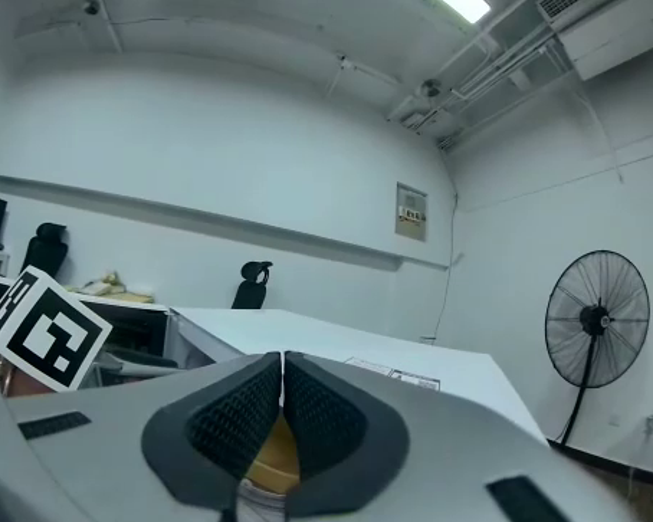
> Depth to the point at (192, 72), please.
About 1.355 m.
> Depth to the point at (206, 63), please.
About 1.406 m.
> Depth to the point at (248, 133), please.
About 1.612 m.
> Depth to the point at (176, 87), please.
About 1.306 m.
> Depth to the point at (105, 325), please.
About 0.112 m.
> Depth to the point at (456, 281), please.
About 2.496 m.
